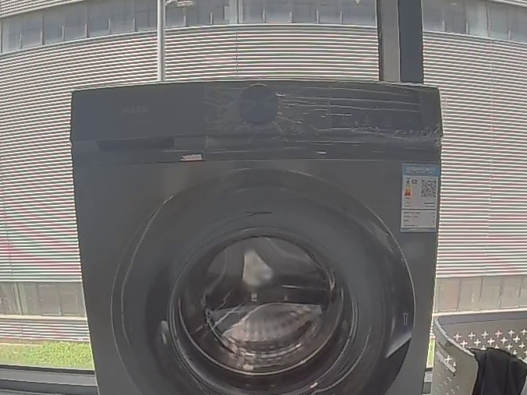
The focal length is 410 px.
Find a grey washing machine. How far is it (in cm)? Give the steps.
Pixel: (256, 226)
Opposite edges: (85, 301), (431, 297)
Size in the image = √((431 − 85)² + (301 − 297)²) = 346 px
True size ≈ 58.5 cm
Distance = focal length × true size ÷ size in the image = 410 × 58.5 ÷ 346 = 69.3 cm
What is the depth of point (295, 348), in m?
0.69
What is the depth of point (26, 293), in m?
1.26
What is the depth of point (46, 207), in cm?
120.5
